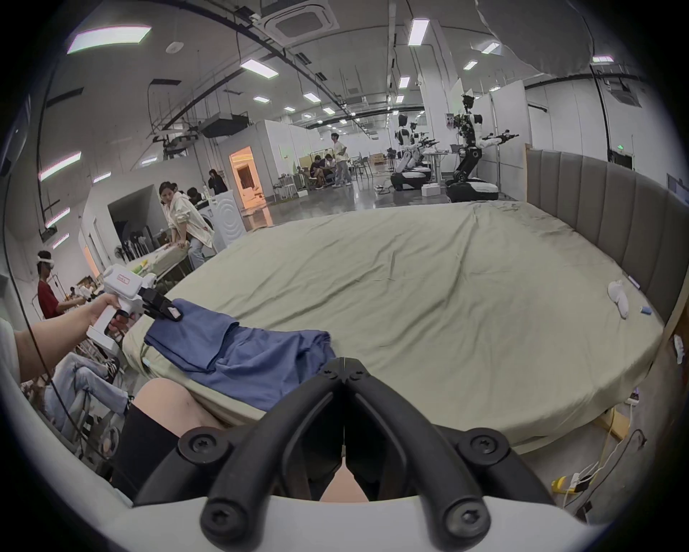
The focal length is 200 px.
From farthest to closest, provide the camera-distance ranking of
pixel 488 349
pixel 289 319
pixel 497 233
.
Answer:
pixel 497 233
pixel 289 319
pixel 488 349

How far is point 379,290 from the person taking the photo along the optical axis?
0.482 metres

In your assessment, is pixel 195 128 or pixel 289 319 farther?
pixel 195 128

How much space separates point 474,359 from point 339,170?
7.192 metres

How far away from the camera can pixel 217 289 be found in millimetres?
675

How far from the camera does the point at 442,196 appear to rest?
302.0 centimetres

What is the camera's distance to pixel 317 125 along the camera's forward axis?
261.48 inches

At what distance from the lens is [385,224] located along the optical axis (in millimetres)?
890

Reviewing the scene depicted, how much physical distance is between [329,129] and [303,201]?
4042mm

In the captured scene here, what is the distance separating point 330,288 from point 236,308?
28.3 cm

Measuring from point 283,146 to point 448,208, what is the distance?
7.982m

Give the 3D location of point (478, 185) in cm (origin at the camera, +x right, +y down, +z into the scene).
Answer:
(167.5, -113.2, 204.6)

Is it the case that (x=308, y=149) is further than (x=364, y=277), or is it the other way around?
(x=308, y=149)

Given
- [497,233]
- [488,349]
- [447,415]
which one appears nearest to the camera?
[447,415]

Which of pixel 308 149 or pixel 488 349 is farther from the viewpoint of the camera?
pixel 308 149

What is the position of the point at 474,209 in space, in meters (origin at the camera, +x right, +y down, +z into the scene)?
(0.674, -0.346, 0.886)

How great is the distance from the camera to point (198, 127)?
4384 millimetres

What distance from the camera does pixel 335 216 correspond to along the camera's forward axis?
1.190 metres

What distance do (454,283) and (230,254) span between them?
3.521 ft

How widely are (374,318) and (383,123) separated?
8335 mm

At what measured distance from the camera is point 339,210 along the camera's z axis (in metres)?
3.413

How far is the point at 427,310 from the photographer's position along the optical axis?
1.280 feet

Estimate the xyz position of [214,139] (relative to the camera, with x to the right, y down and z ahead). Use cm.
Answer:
(-511.8, -538.0, 578.4)
